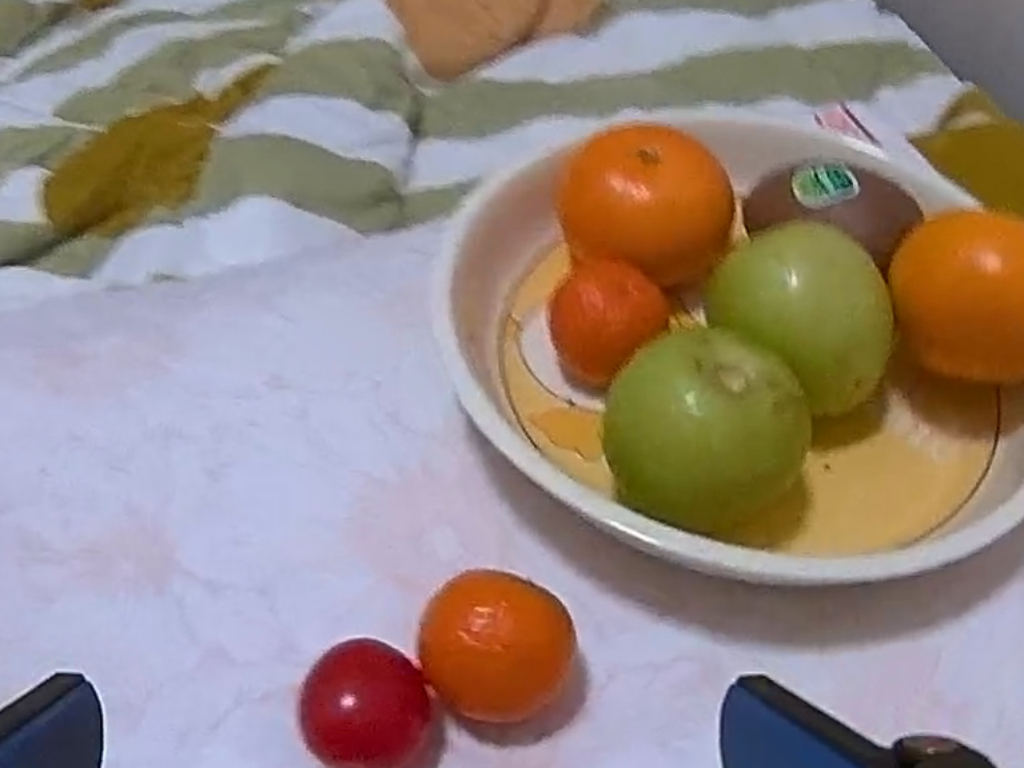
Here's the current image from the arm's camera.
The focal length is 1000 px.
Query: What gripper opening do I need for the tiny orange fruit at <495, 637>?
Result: ~4 cm.
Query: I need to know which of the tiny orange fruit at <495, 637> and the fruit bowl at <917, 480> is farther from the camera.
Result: The fruit bowl.
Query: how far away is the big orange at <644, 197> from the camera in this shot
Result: ~29 cm.
